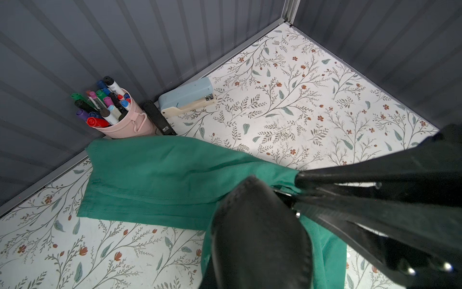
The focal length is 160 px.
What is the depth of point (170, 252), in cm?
33.3
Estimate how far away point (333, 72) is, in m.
0.509
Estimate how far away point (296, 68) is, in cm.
51.5
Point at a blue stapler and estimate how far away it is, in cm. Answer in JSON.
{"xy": [193, 95], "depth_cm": 41.3}
